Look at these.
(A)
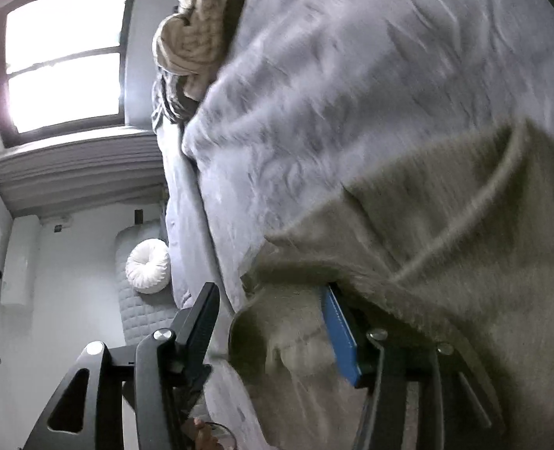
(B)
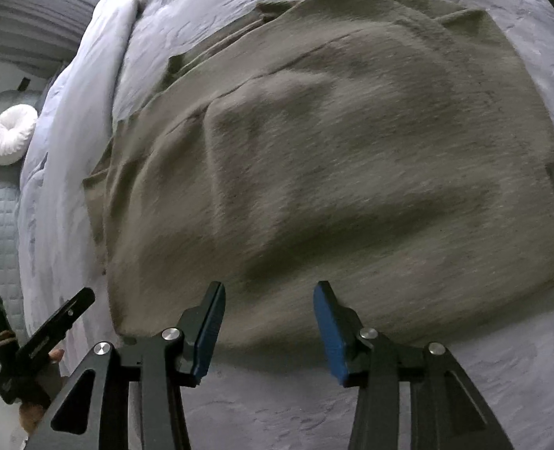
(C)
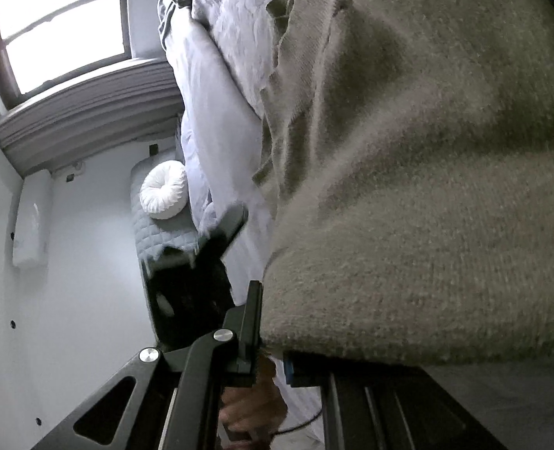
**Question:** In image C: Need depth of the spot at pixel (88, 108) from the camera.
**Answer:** 127.2 cm

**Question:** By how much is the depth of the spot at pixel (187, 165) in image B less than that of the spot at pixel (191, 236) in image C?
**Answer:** 114.7 cm

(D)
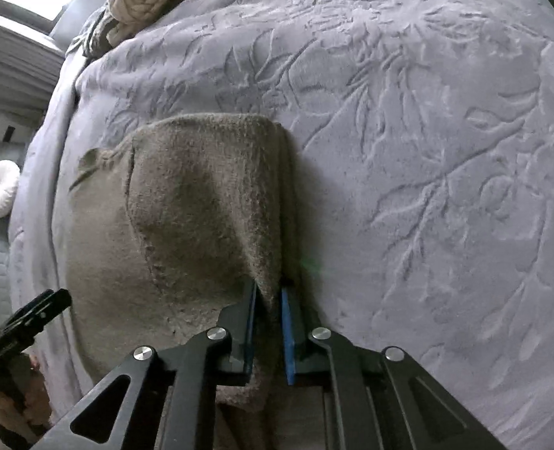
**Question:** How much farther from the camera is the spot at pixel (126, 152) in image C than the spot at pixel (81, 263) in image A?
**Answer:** 26.5 cm

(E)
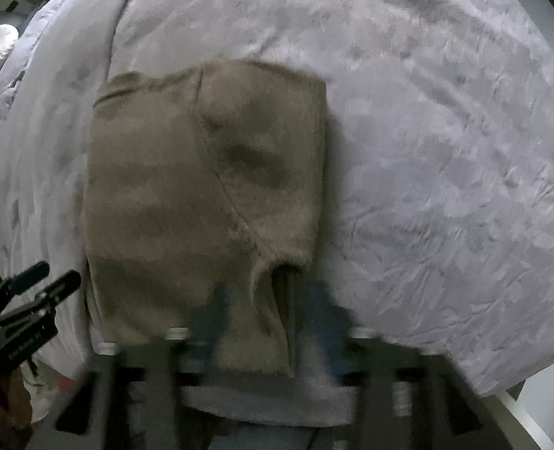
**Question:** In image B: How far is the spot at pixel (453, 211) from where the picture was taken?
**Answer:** 10.8 cm

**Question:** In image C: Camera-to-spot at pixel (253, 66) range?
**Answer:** 24.8 cm

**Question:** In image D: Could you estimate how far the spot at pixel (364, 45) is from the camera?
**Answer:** 10.6 cm

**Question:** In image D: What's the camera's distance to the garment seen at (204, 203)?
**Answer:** 12.8 cm

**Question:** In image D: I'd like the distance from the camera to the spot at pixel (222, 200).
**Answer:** 12.4 cm

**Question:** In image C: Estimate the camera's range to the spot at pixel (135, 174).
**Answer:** 159.4 cm

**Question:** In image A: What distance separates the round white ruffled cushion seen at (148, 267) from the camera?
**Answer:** 139.2 cm

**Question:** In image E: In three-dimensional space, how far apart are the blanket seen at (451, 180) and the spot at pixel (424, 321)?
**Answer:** 13.6 cm

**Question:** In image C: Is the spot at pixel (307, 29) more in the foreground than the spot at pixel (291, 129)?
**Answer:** yes

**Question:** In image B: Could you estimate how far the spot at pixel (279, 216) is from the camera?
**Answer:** 15.1 cm

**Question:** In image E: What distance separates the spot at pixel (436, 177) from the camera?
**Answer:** 18.8 cm

